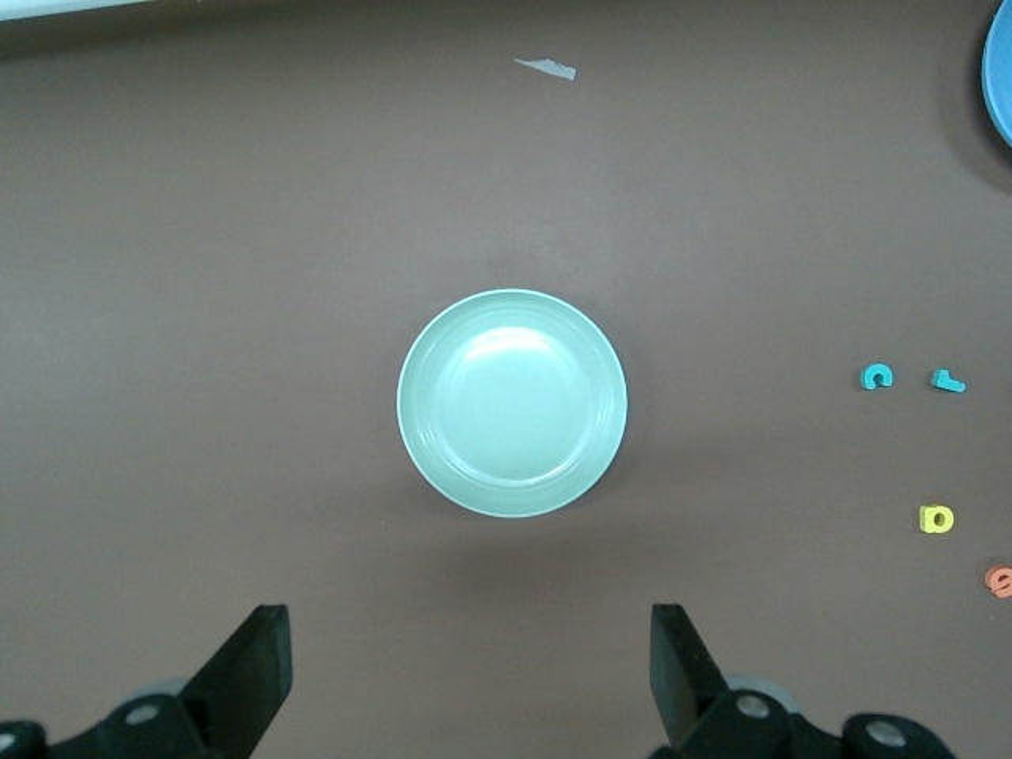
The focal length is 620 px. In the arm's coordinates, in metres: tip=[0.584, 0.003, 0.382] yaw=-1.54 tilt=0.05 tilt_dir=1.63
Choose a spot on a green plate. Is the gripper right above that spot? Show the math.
Green plate: pixel (511, 391)
Going straight down, the gripper lands at: (520, 417)
Offset right in the image ≈ -0.008 m
Offset up in the image ≈ 0.024 m
Image right, in the arm's axes = (cos(yaw), sin(yaw)) = (cos(-1.54), sin(-1.54)) = (0.031, -1.000)
Image up, in the arm's axes = (-sin(yaw), cos(yaw)) = (1.000, 0.031)
Move = offset right × image right + offset up × image up = -0.008 × (0.031, -1.000) + 0.024 × (1.000, 0.031) = (0.024, 0.009) m
New position = tip + move = (0.584, 0.003) + (0.024, 0.009) = (0.608, 0.012) m
Length of the move = √(0.024² + 0.009²) = 0.026 m
Lined up (within 0.02 m)? 0.026 ≥ 0.02, so no
